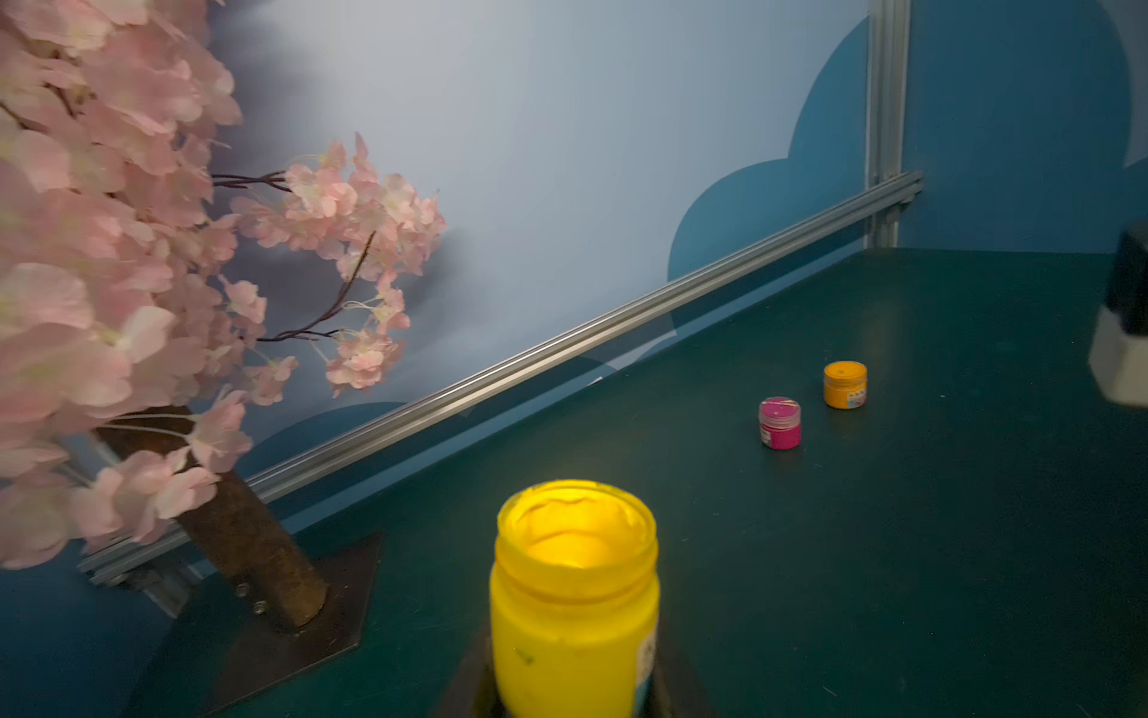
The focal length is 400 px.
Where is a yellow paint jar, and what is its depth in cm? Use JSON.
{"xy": [846, 375], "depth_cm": 36.7}
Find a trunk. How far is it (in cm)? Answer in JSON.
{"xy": [253, 551], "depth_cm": 32.6}
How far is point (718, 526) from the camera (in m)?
0.314
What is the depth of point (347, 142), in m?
0.436
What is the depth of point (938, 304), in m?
0.472
